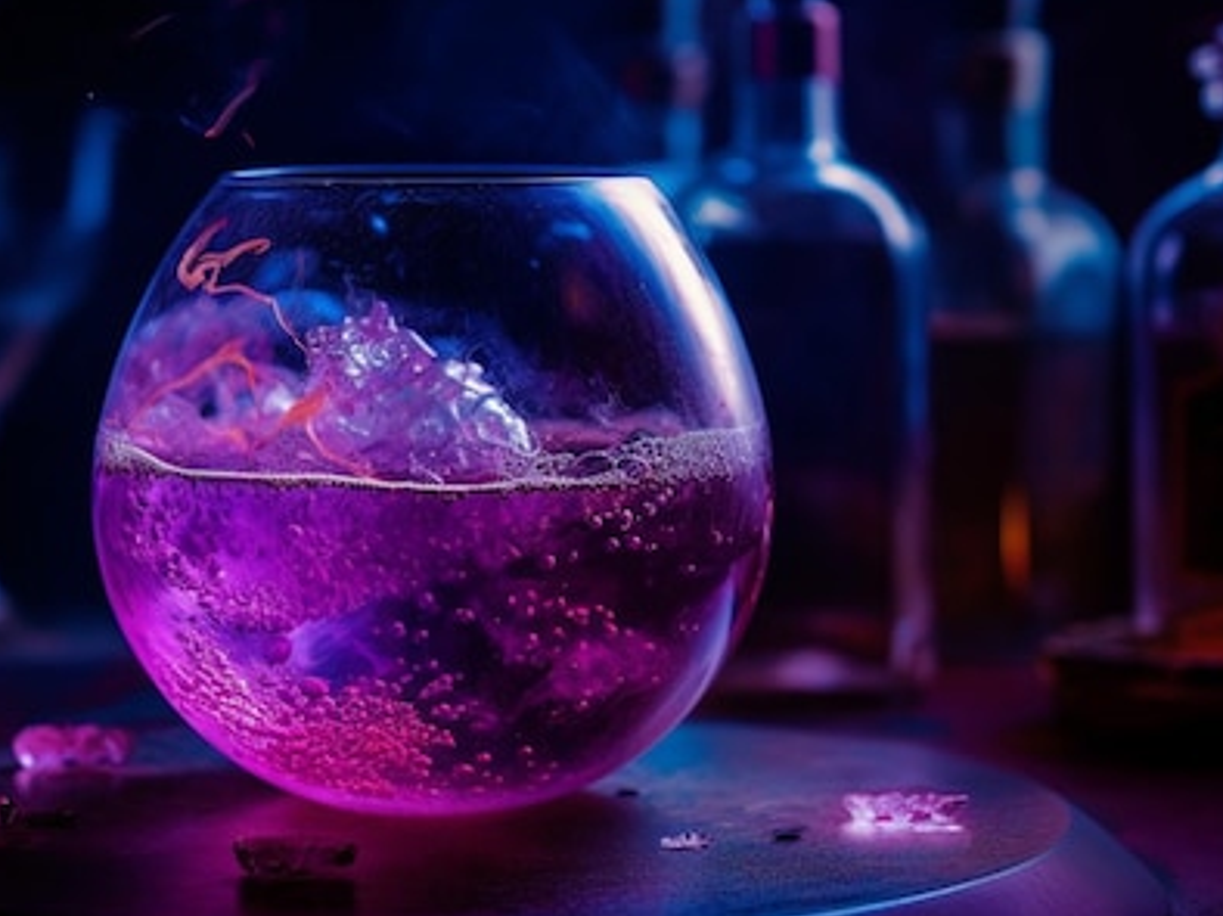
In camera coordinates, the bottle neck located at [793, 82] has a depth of 154 centimetres.
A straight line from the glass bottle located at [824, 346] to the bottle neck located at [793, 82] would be 10 centimetres long.
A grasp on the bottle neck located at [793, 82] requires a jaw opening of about 3 centimetres.
